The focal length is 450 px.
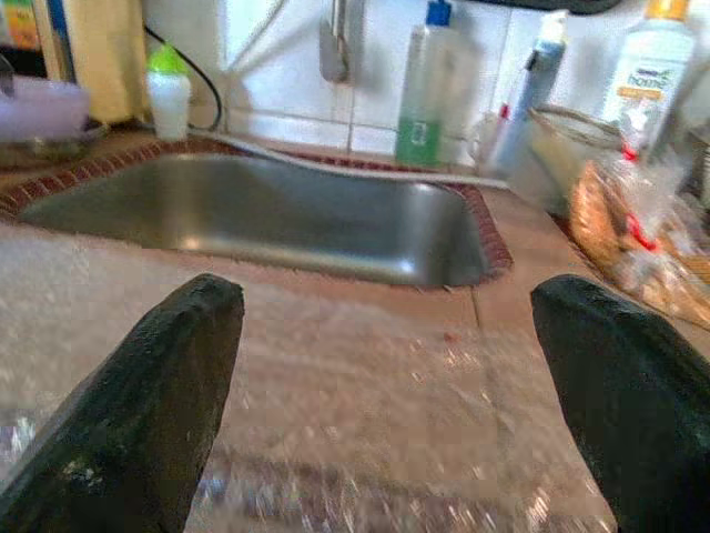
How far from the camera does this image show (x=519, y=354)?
0.233 meters

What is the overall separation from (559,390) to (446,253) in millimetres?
451

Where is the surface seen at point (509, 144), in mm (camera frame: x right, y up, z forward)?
(192, 145, 549)

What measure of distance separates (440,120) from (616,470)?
567 mm

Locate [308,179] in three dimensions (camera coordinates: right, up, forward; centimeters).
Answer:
(-6.1, 10.9, 59.1)

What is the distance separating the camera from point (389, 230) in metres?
0.602

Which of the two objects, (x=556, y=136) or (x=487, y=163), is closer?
(x=556, y=136)

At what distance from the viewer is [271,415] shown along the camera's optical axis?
0.174 m

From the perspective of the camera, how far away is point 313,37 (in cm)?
60.9

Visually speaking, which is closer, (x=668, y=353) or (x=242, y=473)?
(x=668, y=353)

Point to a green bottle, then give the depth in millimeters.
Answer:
[421,91], 569 millimeters

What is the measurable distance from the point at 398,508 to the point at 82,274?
0.703 feet

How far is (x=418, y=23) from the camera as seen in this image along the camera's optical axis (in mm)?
586

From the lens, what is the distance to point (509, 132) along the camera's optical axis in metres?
0.545

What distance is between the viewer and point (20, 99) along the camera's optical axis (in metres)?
0.404

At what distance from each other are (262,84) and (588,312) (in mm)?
646

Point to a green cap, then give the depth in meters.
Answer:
(166, 61), 0.550 meters

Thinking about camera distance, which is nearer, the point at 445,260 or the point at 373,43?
the point at 445,260

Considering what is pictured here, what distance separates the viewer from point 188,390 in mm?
71
